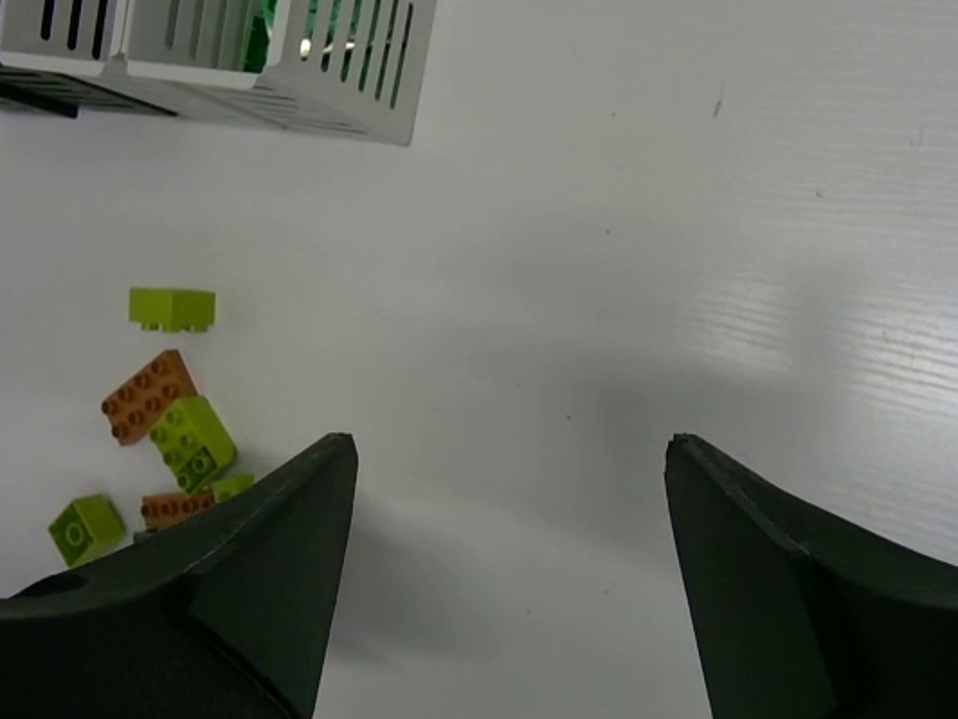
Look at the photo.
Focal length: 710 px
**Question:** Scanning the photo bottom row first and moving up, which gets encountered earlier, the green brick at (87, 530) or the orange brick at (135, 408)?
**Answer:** the green brick

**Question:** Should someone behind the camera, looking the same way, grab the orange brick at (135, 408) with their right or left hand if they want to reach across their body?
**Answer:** right

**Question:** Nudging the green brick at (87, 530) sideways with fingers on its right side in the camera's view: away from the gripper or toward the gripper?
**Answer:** away from the gripper

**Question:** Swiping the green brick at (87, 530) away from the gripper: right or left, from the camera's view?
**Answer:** left

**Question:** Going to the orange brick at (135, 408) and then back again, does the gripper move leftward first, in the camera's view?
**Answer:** yes

